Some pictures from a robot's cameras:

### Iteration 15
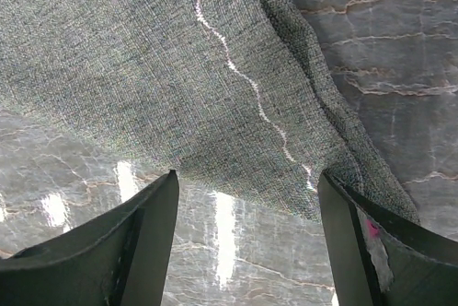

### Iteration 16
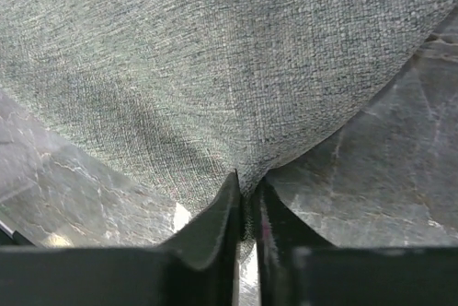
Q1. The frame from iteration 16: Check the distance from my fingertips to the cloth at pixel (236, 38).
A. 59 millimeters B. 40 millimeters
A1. A

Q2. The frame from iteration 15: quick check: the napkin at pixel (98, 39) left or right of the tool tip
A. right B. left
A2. B

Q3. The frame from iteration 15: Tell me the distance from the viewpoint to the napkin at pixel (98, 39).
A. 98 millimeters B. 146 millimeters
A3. B

